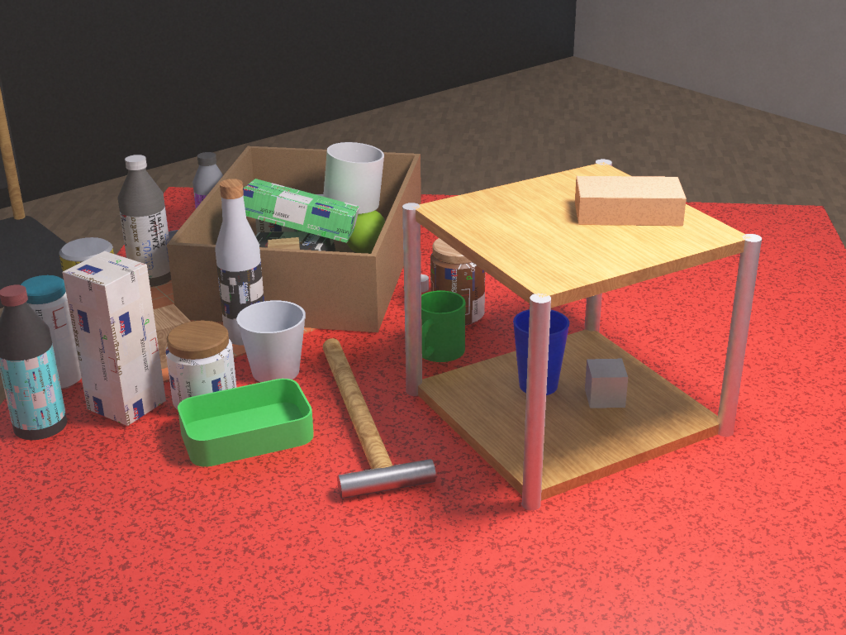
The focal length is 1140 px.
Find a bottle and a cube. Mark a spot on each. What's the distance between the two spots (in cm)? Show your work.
Bottle: at (236, 260), depth ≈ 152.9 cm
Cube: at (605, 383), depth ≈ 140.5 cm
Offset across the image ≈ 50.2 cm
Depth offset = 152.9 - 140.5 = 12.4 cm
Straight-line distance = sqrt(offset across the image^2 + depth offset^2) = sqrt(50.2^2 + 12.4^2) = 51.7 cm
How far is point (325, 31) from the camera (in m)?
4.755
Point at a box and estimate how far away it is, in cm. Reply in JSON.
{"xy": [300, 210], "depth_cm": 168.9}
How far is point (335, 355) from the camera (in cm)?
152.2
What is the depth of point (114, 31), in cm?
415.7
